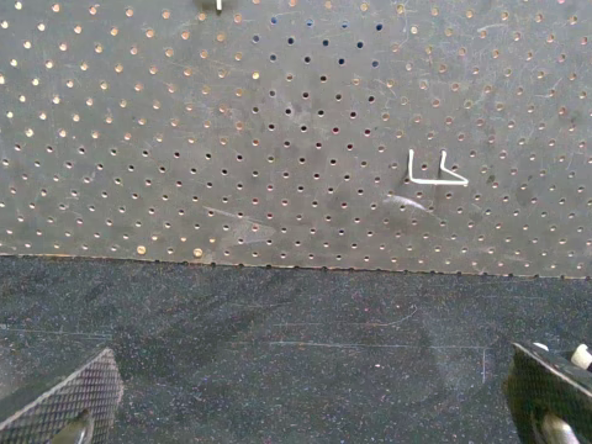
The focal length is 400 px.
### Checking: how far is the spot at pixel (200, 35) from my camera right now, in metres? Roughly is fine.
The camera is 0.29 m from the spot at pixel (200, 35).

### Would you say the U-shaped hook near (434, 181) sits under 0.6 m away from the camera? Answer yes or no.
Yes

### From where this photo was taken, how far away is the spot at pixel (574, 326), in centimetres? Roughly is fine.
The depth is 33 cm.

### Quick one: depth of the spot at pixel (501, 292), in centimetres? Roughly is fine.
Depth: 36 cm.

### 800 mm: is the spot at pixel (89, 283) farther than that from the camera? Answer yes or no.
No

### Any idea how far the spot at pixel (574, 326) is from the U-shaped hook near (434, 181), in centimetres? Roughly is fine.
That's roughly 17 cm.

